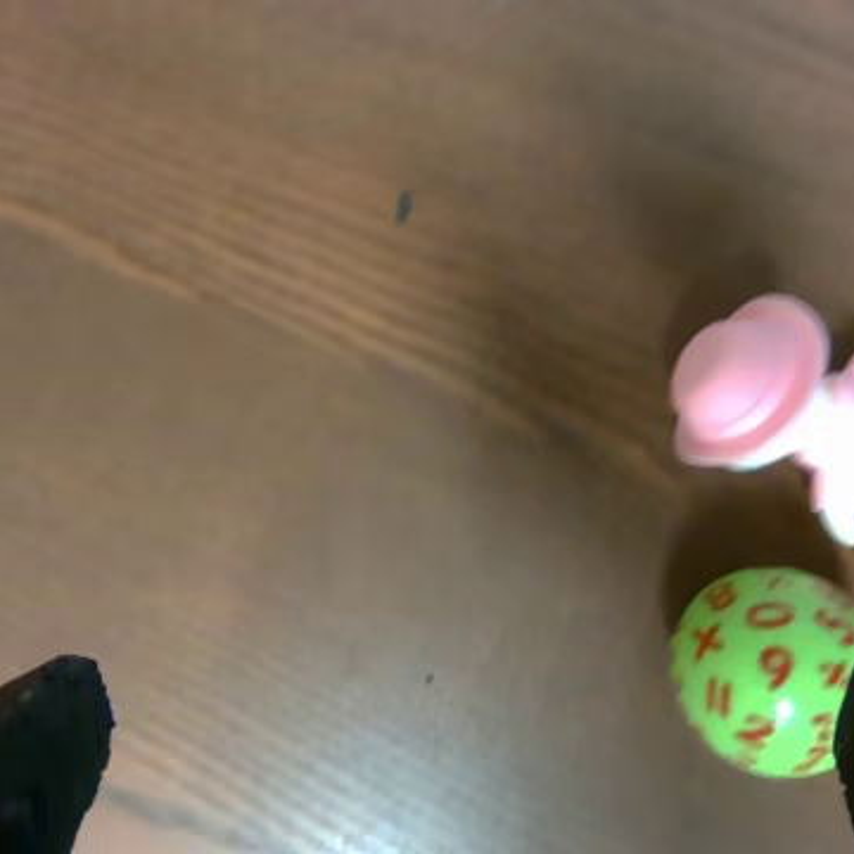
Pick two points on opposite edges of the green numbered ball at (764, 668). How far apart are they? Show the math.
Real size ≈ 6.3 cm
Edges: (730, 761), (801, 572)
Apparent size = √((801 - 730)² + (761 - 572)²) = 202 px
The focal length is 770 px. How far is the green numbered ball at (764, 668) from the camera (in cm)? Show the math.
Distance = focal length · real size / apparent size = 770 · 6.3 / 202 = 24.0 cm
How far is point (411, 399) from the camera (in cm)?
31.8
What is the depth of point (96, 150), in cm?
35.3
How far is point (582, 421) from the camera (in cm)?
31.2
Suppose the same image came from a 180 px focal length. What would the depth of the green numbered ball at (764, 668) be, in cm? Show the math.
Distance = focal length · real size / apparent size = 180 · 6.3 / 202 = 5.6 cm
